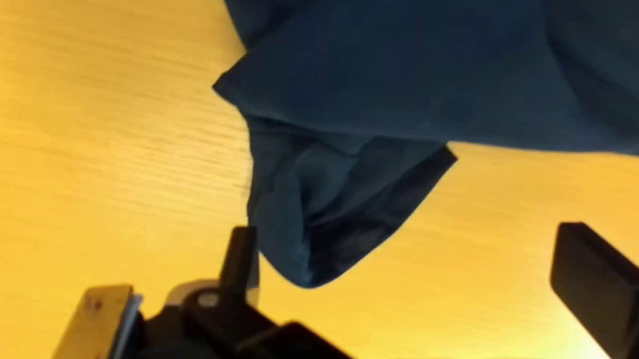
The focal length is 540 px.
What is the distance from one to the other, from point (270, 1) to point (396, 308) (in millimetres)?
191

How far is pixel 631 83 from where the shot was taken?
0.797 ft

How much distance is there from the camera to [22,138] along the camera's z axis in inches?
10.96

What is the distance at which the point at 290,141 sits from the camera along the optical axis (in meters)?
0.258

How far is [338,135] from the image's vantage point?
250mm

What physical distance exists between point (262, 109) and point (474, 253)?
15.1 cm

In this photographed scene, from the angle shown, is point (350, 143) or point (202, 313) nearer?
point (202, 313)

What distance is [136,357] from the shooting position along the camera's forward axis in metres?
0.104

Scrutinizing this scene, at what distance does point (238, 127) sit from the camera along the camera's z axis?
27.1 centimetres

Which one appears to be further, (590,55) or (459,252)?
(459,252)

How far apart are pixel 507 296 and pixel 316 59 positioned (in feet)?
0.622

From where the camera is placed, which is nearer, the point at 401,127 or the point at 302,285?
the point at 401,127

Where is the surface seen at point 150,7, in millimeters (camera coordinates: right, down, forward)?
(-76, -77, 244)

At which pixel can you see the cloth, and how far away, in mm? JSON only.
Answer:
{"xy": [414, 61], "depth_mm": 217}

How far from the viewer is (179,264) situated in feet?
1.031

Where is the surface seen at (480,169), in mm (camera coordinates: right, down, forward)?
(82, -5, 277)

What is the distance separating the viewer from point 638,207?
0.934ft
